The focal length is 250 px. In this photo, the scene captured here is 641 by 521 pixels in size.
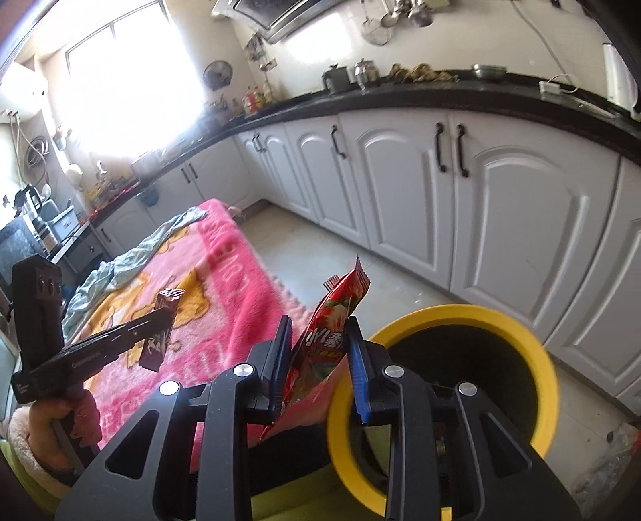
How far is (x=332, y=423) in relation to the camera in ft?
0.750

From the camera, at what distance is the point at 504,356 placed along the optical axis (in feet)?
0.780

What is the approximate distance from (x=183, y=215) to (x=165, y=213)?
99.2 cm

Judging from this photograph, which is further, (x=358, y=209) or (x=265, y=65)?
(x=265, y=65)

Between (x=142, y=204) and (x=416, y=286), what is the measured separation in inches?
70.80

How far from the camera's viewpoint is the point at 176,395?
0.062 metres

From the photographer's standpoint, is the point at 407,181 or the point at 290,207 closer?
the point at 407,181

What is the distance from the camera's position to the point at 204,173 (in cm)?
159.7

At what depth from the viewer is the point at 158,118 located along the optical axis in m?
1.549

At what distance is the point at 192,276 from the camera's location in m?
0.426

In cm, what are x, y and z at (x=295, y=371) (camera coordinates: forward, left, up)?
(10.7, 1.1, -5.1)

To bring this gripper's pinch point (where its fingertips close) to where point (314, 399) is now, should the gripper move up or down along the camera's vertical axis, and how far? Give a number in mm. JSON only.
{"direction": "down", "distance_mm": 105}

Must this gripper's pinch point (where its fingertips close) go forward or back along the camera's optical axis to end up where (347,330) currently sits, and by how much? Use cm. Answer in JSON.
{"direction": "back", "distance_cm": 2.1}

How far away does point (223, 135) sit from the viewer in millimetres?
1561

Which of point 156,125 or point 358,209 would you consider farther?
point 156,125

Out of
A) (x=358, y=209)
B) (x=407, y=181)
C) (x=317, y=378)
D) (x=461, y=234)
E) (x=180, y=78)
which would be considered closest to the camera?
(x=317, y=378)

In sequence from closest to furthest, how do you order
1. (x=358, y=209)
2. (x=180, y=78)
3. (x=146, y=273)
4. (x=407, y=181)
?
(x=146, y=273)
(x=407, y=181)
(x=358, y=209)
(x=180, y=78)

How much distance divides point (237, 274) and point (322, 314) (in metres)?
0.328

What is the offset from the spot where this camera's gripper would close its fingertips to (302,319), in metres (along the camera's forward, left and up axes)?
(0.174, 0.021, -0.033)

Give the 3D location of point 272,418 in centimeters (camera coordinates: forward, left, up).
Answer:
(6.7, 1.5, -5.0)

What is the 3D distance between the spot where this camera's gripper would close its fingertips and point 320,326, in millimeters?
26

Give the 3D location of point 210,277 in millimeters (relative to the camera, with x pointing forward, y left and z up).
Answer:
(424, 200, -26)

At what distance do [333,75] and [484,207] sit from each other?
1.109 m

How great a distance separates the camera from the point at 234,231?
527 millimetres

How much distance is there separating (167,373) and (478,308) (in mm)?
437

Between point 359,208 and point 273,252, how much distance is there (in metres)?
0.704

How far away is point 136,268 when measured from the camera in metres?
0.566
